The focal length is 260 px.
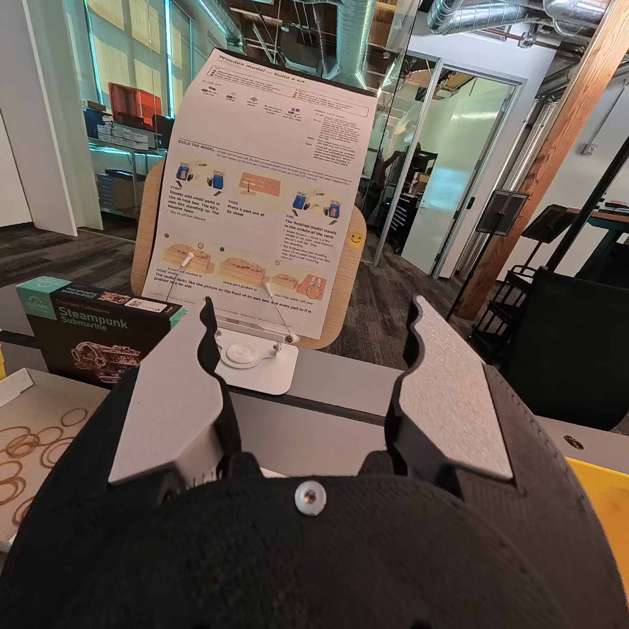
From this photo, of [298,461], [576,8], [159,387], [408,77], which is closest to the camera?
[159,387]

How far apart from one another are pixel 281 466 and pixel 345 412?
15.5 cm

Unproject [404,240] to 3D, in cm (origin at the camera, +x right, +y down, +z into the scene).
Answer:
(166.5, -135.6, 486.7)

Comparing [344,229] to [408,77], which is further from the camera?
[408,77]

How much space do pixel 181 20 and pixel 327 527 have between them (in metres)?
6.614

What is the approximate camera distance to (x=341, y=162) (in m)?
0.388

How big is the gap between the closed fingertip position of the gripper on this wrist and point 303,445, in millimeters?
337

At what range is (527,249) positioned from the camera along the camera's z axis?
4159mm

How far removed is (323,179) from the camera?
38.8 centimetres

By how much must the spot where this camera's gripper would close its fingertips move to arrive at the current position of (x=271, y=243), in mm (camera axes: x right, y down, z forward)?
(-64, -94, 249)

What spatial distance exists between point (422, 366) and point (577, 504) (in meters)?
0.043

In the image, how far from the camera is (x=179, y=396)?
7.5 centimetres

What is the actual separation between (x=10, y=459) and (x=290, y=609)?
466 millimetres

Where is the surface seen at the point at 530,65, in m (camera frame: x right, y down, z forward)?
(2.365, -2.719, 2.884)

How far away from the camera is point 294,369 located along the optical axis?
551 millimetres

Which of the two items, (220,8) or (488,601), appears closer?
(488,601)

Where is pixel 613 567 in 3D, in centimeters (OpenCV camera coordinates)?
(5.1, 4.3, 4.5)

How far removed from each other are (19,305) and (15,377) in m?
0.269

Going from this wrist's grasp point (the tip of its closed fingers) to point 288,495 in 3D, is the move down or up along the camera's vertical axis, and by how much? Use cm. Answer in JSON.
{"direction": "down", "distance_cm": 4.8}

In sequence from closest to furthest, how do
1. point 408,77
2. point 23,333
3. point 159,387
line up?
point 159,387 → point 23,333 → point 408,77

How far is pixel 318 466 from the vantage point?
1.267 ft

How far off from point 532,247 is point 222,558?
215.20 inches

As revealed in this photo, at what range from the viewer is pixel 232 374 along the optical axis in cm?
50.1

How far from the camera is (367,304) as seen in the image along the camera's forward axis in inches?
106.37

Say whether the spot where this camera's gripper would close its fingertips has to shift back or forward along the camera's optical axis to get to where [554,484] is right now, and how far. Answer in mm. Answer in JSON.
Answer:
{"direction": "back", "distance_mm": 98}

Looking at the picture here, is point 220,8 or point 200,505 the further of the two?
point 220,8

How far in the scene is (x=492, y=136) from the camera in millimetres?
3309
